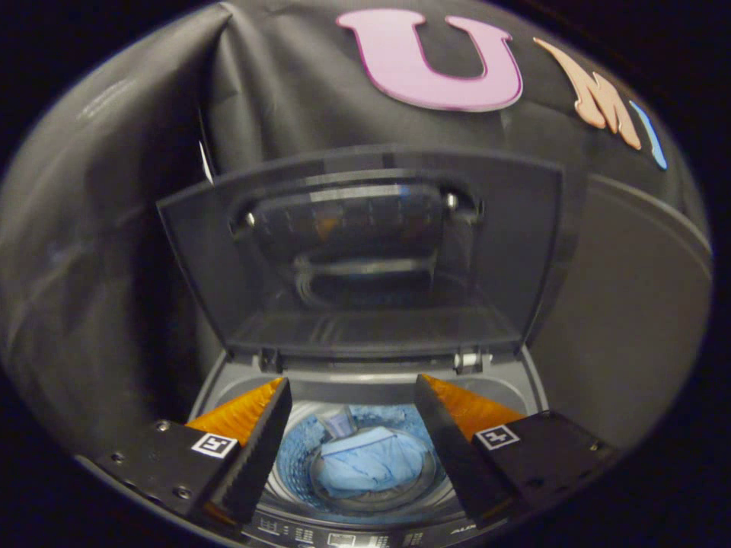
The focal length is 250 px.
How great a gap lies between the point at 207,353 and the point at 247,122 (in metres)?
0.464

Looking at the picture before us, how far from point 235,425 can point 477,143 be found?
455mm

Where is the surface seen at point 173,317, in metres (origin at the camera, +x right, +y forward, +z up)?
(-0.294, 0.296, -0.074)

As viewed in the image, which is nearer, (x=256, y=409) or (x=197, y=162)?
(x=256, y=409)

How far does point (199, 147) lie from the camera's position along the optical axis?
310 millimetres

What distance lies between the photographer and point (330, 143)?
1.105 feet

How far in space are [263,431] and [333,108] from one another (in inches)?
16.98

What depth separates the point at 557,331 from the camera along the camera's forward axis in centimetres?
36.5

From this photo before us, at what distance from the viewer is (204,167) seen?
338mm

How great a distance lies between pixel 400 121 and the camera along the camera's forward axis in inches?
12.08

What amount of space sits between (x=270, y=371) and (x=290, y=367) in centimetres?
3.1

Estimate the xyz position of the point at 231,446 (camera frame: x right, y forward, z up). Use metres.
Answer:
(-0.049, 0.060, -0.072)

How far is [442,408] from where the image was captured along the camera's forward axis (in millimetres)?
105

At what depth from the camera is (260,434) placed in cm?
7.8

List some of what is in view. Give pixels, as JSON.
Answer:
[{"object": "round perforated metal drum", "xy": [294, 457]}]

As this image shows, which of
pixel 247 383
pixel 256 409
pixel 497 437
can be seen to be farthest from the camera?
pixel 247 383

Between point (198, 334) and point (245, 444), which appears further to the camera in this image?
point (198, 334)

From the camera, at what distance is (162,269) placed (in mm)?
277
